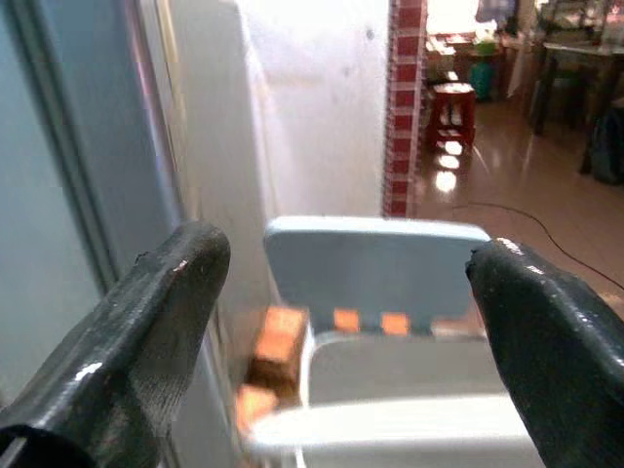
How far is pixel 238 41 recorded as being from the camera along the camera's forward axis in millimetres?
782

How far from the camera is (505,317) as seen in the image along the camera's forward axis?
0.272ft

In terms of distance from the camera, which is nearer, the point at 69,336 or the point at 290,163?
the point at 69,336

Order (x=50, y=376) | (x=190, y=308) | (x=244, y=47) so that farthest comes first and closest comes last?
1. (x=244, y=47)
2. (x=190, y=308)
3. (x=50, y=376)

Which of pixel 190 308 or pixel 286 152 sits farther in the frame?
pixel 286 152

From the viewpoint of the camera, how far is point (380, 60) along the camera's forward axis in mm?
826

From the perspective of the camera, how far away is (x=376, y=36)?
2.668 ft

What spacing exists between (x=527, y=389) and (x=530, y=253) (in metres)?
0.029

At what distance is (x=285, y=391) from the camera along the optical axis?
3.300ft

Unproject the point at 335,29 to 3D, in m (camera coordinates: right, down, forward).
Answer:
(0.057, -0.422, 0.824)

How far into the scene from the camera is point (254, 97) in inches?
35.25

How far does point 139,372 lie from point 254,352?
3.210ft

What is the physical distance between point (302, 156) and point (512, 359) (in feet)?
2.885

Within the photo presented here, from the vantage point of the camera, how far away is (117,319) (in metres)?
0.061

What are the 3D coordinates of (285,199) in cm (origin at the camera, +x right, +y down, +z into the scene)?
(-6.1, -7.3, 99.2)

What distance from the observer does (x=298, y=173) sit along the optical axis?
37.59 inches

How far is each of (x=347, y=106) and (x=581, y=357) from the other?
86.1 centimetres

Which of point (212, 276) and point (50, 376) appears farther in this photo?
point (212, 276)

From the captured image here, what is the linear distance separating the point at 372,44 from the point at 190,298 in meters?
0.859

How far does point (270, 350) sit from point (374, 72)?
706 millimetres

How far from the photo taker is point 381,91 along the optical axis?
84.4 centimetres

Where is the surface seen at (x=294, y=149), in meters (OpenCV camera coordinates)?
(-0.034, -0.188, 0.932)

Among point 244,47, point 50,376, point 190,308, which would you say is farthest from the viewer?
point 244,47
